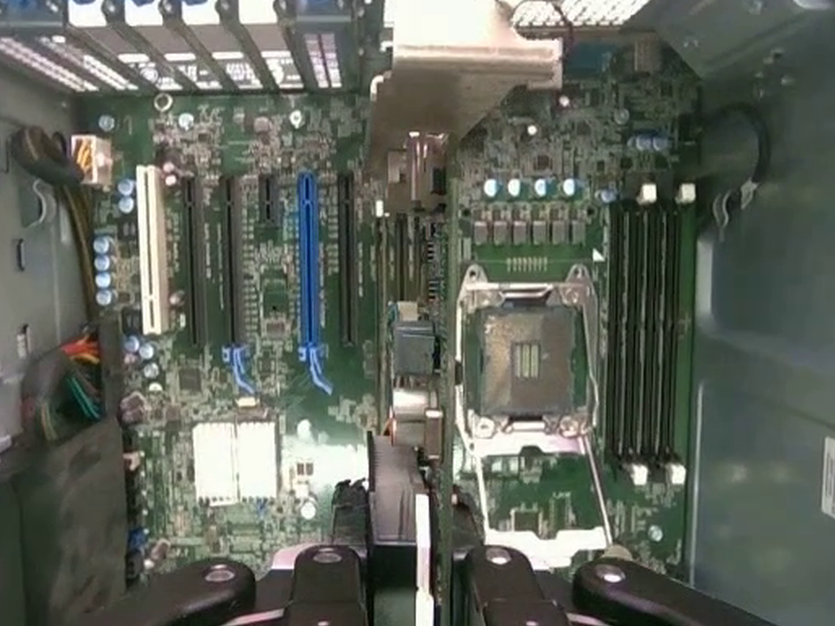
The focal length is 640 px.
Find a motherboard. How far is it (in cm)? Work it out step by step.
Location: (302, 317)
Edge pixels: (121, 312), (691, 312)
Size in pixels = 691 - 121 = 570 px
Actual size ≈ 30.6 cm
Distance = focal length × actual size / size in pixels = 640 × 30.6 / 570 = 34.4 cm
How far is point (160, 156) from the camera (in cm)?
33.5
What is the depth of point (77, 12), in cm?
22.6
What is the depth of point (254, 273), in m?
0.34
